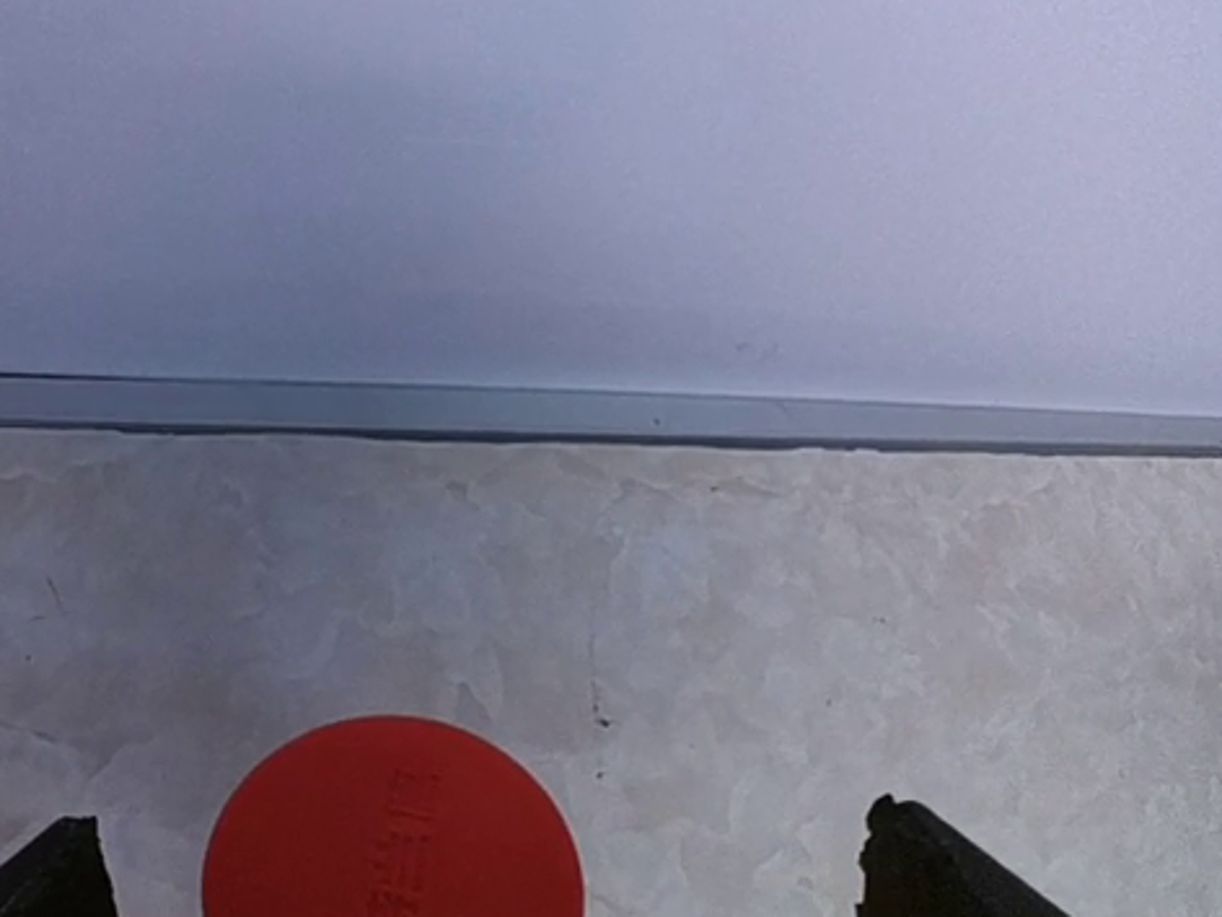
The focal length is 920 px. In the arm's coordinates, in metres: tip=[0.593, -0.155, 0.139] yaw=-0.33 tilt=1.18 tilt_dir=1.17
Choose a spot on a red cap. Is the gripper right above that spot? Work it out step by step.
Red cap: at (389, 869)
Where the gripper would land: (462, 902)
Gap right in the picture ≈ -0.010 m
Gap up in the picture ≈ 0.004 m
Picture right, in the arm's axes = (cos(yaw), sin(yaw)) = (cos(-0.33), sin(-0.33)) = (0.946, -0.324)
Picture up, in the arm's axes = (-sin(yaw), cos(yaw)) = (0.324, 0.946)
Move = gap right × picture right + gap up × picture up = -0.010 × (0.946, -0.324) + 0.004 × (0.324, 0.946) = (-0.008, 0.007) m
New position = tip + move = (0.593, -0.155) + (-0.008, 0.007) = (0.585, -0.148) m
Length of the move = √((-0.008)² + 0.007²) = 0.011 m
Lined up (within 0.02 m)? 0.011 < 0.02, so yes
